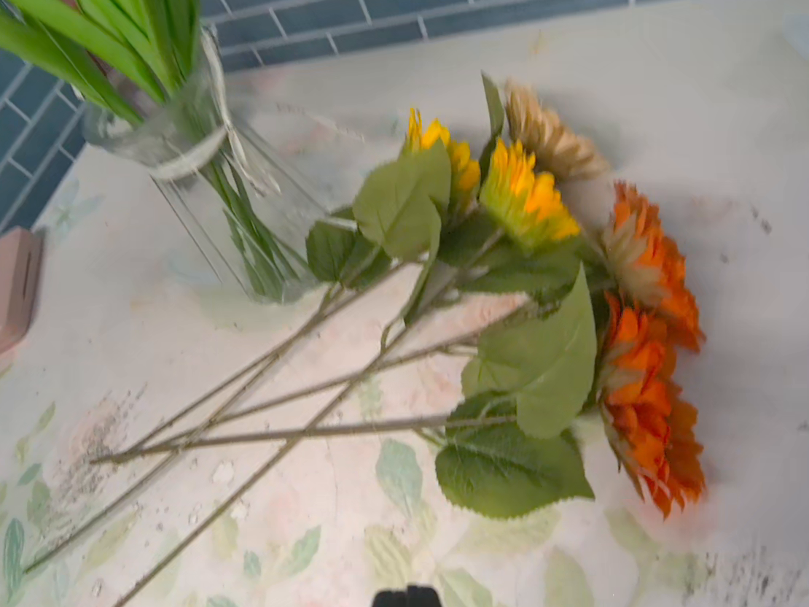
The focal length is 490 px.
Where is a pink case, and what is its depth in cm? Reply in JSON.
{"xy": [5, 280], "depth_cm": 57.8}
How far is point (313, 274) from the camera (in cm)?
39.5
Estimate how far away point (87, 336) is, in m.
0.52
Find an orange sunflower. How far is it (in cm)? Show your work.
Location: (646, 265)
Endpoints: (615, 204), (692, 350)
Size in pixels = sqrt((692 - 615)^2 + (350 - 204)^2) = 165 px
Real size ≈ 8.5 cm
Depth = focal length * real size / size in pixels = 490 * 8.5 / 165 = 25.2 cm
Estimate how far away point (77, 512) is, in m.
0.42
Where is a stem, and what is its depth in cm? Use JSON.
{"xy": [447, 423], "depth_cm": 32.2}
